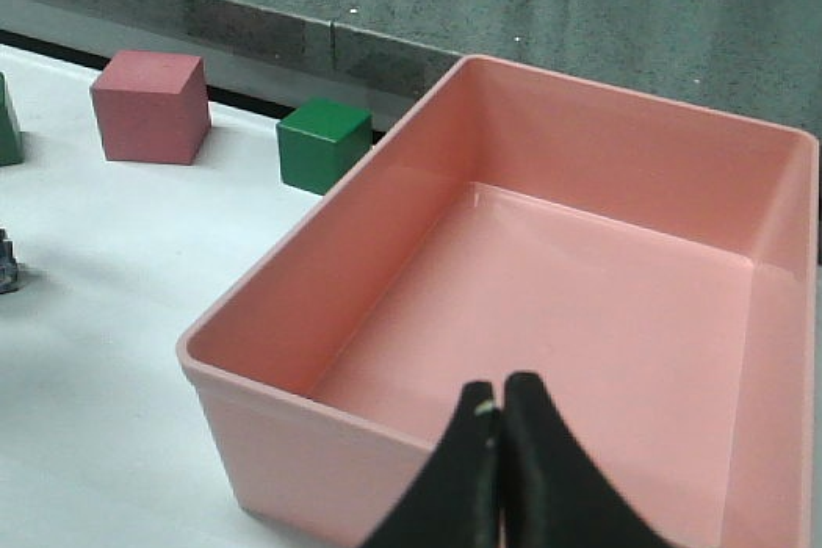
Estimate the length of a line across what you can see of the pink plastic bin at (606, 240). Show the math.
True size ≈ 24.7 cm
Edge pixels: (244, 277), (811, 357)
Apparent size = √((811 - 244)² + (357 - 277)²) = 573 px
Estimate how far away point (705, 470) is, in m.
0.396
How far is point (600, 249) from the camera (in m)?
0.533
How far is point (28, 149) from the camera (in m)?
0.563
